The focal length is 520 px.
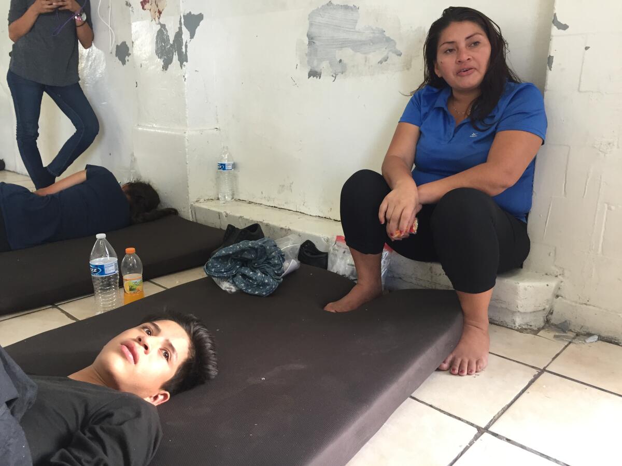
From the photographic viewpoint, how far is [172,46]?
2.91 m

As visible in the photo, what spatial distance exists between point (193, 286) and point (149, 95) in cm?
160

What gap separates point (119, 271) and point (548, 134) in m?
1.76

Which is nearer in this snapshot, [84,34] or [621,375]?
[621,375]

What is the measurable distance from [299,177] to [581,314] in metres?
1.46

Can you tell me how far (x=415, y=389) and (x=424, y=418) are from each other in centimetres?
8

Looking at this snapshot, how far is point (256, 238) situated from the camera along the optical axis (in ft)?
7.50

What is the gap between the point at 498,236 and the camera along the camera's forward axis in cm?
160

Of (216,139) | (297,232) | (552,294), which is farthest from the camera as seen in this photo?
(216,139)

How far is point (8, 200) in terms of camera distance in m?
2.39

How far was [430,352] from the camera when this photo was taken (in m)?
1.45

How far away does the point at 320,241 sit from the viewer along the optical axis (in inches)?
92.7

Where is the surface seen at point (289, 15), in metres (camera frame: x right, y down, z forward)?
(-0.10, -1.05, 2.51)

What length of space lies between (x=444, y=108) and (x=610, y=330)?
931 millimetres

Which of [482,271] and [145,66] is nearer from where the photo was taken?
[482,271]

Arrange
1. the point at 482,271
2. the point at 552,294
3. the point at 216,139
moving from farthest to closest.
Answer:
the point at 216,139 → the point at 552,294 → the point at 482,271

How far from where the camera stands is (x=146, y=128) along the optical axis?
319cm

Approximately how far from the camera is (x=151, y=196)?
3.04m

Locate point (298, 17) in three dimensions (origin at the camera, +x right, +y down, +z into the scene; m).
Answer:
(-0.06, -1.03, 2.47)

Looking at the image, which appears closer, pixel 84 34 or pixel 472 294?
pixel 472 294

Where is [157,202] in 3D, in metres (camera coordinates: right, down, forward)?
(-0.91, -0.18, 3.07)

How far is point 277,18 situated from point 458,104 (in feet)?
3.90

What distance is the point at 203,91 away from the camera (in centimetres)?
297
